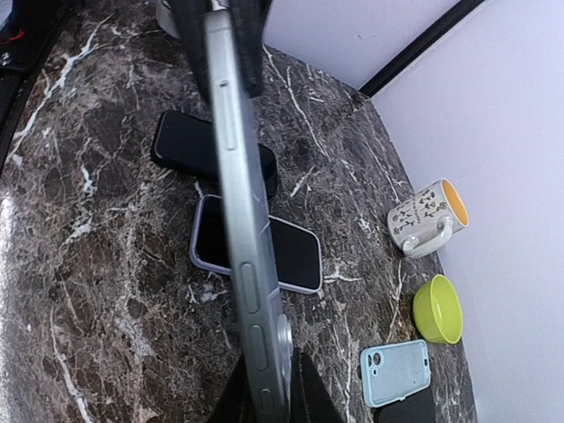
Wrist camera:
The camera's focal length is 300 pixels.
If I drew a straight line from point <74, 405> to point <26, 189>, how long would it be?
1) 17.4 cm 2) 12.0 cm
1)
Compute the depth of point <157, 141> in camera coordinates.
1) 28.4 cm 2) 14.2 cm
1)
Relative to the camera, is point <26, 189> nearer than point <469, 313>?
1) No 2) Yes
2)
closer one? point <474, 118> / point <25, 300>
1) point <474, 118> 2) point <25, 300>
2)
Find the depth of point <426, 250>.
1) 39.5 cm 2) 83.9 cm
1)
